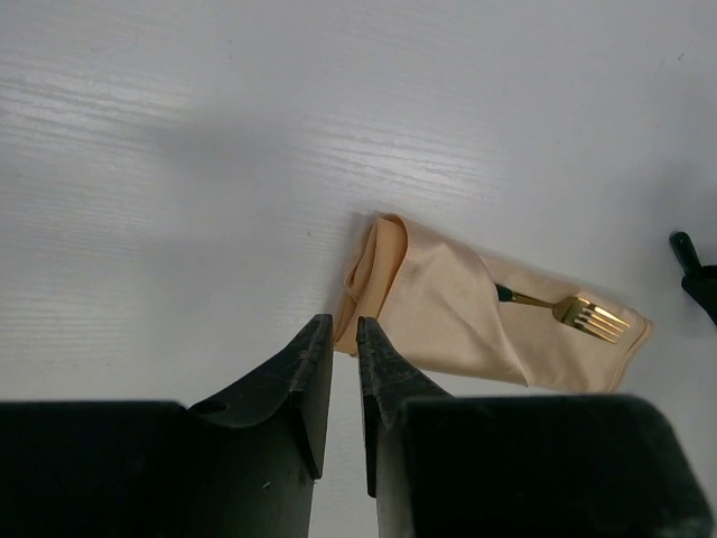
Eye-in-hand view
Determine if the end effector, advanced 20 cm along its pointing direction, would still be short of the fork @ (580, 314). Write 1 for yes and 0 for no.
0
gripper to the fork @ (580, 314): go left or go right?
Right
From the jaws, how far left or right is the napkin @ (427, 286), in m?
Right by 0.046 m
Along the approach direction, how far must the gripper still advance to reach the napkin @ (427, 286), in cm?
Approx. 8.1 cm
